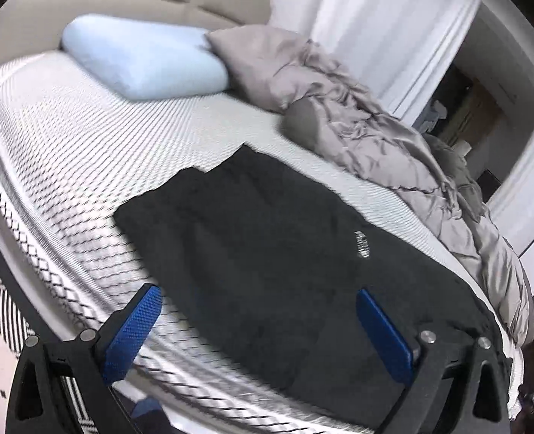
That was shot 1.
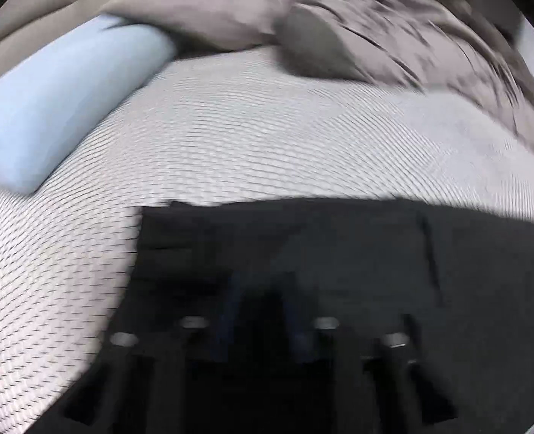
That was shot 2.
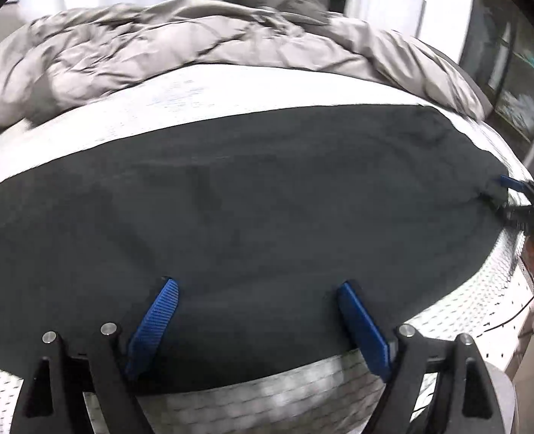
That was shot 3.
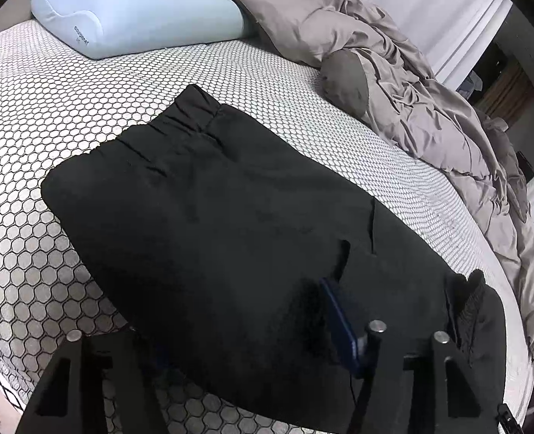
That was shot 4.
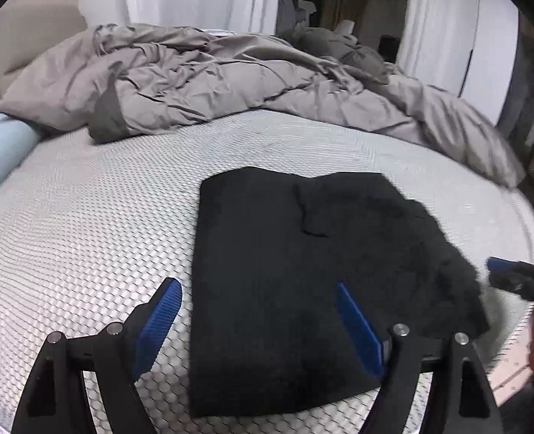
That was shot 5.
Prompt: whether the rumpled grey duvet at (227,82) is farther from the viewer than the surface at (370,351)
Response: Yes.

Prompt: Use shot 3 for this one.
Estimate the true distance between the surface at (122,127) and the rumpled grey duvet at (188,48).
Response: 41.8 centimeters.

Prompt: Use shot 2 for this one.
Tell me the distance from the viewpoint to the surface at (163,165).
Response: 26.6 centimeters.

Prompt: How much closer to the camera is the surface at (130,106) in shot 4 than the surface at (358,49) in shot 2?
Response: 21.6 centimeters.

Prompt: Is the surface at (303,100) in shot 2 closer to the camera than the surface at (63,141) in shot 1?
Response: No.

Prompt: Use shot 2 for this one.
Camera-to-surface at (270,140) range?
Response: 29.8 centimeters.

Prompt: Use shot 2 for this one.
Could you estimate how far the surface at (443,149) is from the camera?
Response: 33.4 centimeters.

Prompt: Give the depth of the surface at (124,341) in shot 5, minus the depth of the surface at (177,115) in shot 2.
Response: -27.1 centimeters.

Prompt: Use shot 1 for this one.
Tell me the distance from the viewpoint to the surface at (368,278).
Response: 35.4 centimeters.

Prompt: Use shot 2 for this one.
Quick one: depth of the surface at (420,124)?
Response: 37.4 centimeters.

